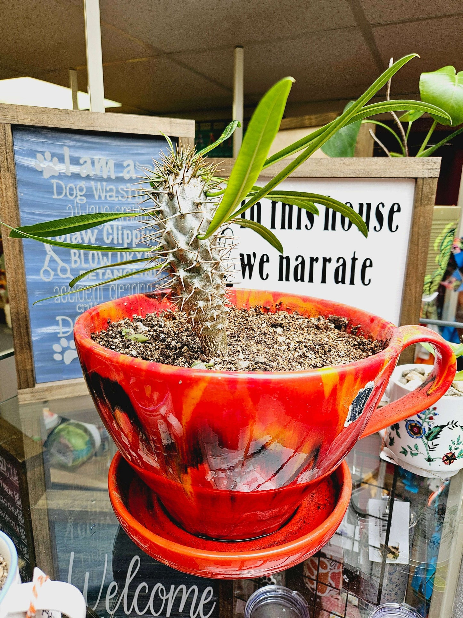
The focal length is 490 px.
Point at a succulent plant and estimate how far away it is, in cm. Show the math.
Location: (217, 205)
Edges: (84, 288), (411, 57)
Size in the image = sqrt((411 - 84)^2 + (288 - 57)^2) = 400 px
True size: about 24.7 cm
Distance = focal length * true size / size in the image = 490 * 24.7 / 400 = 30.3 cm
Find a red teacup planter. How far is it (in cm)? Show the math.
Location: (247, 416)
Edges: (108, 428), (444, 391)
Size in the image = sqrt((444 - 108)^2 + (428 - 391)^2) = 338 px
True size: about 18.5 cm
Distance = focal length * true size / size in the image = 490 * 18.5 / 338 = 26.8 cm
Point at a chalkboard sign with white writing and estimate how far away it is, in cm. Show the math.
Location: (76, 193)
Edges: (57, 380), (89, 131)
Size in the image = sqrt((89 - 57)^2 + (380 - 131)^2) = 251 px
True size: about 26.8 cm
Distance = focal length * true size / size in the image = 490 * 26.8 / 251 = 52.3 cm
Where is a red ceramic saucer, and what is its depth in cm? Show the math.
Location: (227, 552)
Edges: (121, 524), (334, 532)
Size in the image = sqrt((334 - 121)^2 + (532 - 524)^2) = 213 px
True size: about 13.4 cm
Distance = focal length * true size / size in the image = 490 * 13.4 / 213 = 30.8 cm
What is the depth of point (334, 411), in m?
0.26
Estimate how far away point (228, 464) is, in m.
0.26
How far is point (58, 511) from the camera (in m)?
0.40
